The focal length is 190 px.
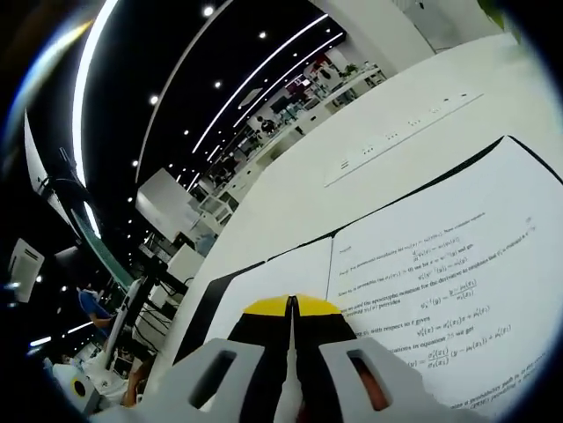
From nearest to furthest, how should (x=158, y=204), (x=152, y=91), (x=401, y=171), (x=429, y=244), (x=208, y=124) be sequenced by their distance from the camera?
(x=429, y=244) → (x=401, y=171) → (x=152, y=91) → (x=158, y=204) → (x=208, y=124)

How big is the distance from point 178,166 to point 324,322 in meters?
5.907

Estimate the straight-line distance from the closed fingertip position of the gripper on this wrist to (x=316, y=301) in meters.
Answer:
0.034

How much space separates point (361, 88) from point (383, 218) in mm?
4908

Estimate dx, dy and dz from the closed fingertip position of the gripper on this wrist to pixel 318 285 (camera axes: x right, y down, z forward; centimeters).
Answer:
(2.0, -0.6, 1.6)

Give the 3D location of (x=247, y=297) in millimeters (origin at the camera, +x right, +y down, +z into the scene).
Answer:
(-50, 100, 208)

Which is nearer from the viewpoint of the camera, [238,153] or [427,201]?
[427,201]

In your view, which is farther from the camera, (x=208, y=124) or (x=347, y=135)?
(x=208, y=124)

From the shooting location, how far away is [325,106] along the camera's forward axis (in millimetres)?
1792

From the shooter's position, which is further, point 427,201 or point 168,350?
point 168,350

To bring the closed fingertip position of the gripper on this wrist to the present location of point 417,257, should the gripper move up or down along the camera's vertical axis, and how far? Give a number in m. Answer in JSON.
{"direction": "up", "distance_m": 0.036}

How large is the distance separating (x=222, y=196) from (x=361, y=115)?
298.6 centimetres

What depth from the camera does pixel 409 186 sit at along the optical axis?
0.470ft

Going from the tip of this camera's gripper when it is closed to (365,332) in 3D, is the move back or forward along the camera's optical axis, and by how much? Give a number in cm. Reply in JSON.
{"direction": "back", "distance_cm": 4.1}

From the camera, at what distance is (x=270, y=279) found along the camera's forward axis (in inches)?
7.88

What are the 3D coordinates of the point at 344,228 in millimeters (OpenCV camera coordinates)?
(52, 12, 166)

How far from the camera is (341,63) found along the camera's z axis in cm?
483.6

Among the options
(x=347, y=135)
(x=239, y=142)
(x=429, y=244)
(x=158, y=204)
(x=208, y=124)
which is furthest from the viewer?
(x=239, y=142)

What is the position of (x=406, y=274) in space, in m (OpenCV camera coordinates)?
(0.071, 0.035, 0.091)

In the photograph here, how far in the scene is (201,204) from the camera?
3.038m

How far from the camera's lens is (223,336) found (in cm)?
18.2

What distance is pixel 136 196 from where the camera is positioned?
353.5 centimetres

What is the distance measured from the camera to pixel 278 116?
4953 millimetres

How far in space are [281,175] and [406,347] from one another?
549mm

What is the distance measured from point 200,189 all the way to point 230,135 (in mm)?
1938

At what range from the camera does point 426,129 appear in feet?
0.567

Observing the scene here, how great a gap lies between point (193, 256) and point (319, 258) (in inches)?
74.14
